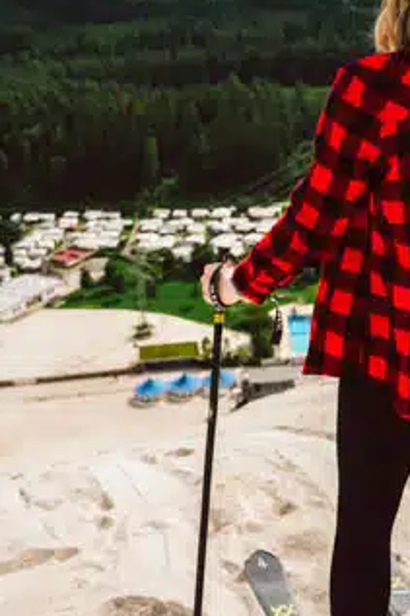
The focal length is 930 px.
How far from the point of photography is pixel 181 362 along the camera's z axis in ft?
134

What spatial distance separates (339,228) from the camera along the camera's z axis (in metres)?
2.26

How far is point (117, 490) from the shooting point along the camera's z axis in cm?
506

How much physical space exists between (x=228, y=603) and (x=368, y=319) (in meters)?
1.82

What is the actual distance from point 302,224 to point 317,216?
0.05m

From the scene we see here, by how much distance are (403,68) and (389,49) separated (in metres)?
0.15

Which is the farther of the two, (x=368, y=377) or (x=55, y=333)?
(x=55, y=333)

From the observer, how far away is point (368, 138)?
6.90ft

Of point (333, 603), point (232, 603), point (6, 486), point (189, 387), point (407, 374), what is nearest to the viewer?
point (407, 374)

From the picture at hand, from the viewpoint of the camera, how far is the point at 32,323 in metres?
50.0

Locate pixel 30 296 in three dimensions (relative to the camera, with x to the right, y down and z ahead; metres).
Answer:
(-9.84, -0.69, 53.59)

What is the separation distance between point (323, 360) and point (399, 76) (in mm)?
730

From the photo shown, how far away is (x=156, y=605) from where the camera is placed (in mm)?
3687

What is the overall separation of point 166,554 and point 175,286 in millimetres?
50172

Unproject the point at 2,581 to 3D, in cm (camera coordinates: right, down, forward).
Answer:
(-82, 112, 395)

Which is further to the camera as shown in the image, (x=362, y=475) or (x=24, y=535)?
(x=24, y=535)

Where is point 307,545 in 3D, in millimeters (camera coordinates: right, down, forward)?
(460, 1052, 4188)

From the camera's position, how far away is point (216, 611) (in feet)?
11.9

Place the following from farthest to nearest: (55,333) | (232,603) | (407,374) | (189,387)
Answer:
(55,333), (189,387), (232,603), (407,374)

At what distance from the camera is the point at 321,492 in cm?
475

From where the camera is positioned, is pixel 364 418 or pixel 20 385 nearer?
pixel 364 418

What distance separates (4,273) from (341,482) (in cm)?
5871

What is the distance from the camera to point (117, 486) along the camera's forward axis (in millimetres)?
5127
